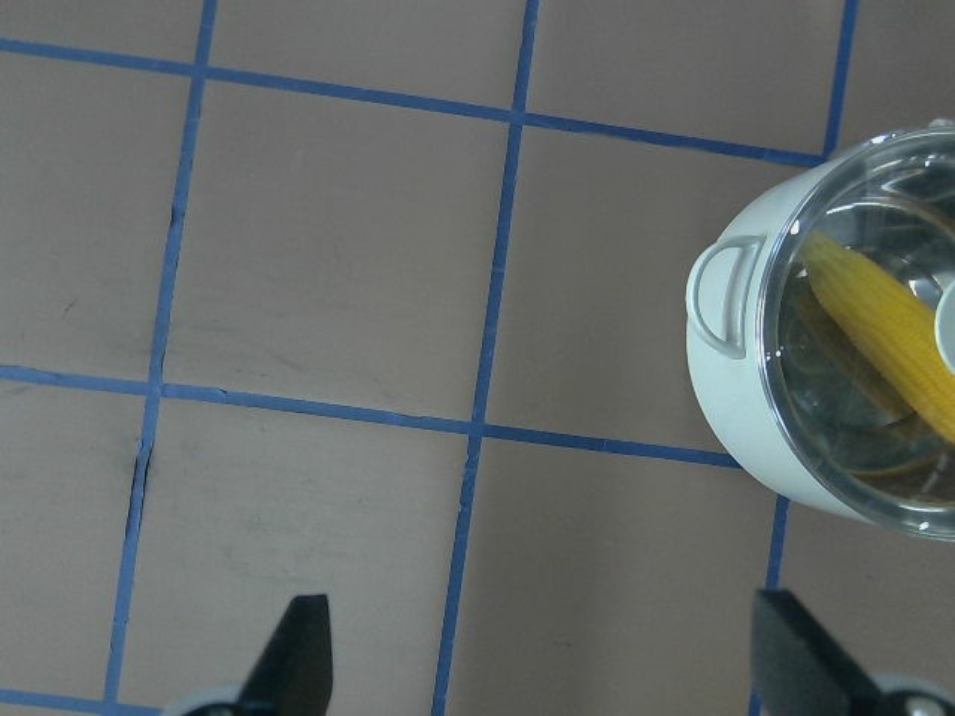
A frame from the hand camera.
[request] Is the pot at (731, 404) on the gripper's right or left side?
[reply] right
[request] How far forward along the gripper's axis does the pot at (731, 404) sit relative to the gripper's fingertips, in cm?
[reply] approximately 28.4 centimetres
